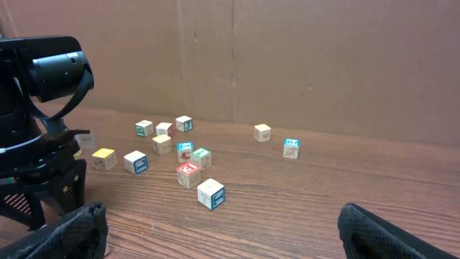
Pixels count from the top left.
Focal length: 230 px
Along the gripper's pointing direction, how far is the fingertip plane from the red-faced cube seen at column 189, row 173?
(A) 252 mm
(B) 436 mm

(A)

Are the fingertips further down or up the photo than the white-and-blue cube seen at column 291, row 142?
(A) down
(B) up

(A)

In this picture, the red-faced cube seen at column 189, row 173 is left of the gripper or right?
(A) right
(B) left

(B)

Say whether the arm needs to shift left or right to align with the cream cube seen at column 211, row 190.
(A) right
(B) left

(B)

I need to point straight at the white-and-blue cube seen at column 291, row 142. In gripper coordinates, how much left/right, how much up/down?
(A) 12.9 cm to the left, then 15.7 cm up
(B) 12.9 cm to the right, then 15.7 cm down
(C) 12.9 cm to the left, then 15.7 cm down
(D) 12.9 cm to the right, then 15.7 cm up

(B)

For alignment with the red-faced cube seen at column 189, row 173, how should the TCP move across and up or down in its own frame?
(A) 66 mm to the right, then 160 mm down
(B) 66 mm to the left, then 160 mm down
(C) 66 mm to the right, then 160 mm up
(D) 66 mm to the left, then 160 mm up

(B)

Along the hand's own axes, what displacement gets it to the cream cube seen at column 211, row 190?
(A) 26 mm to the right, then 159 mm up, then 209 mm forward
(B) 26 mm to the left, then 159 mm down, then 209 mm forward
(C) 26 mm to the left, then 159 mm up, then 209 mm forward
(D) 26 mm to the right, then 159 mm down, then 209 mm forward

(B)

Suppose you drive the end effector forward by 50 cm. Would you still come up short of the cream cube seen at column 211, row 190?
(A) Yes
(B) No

(B)

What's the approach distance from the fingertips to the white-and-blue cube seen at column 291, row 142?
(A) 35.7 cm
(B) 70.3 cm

(A)

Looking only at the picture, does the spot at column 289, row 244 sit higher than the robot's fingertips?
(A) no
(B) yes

(A)

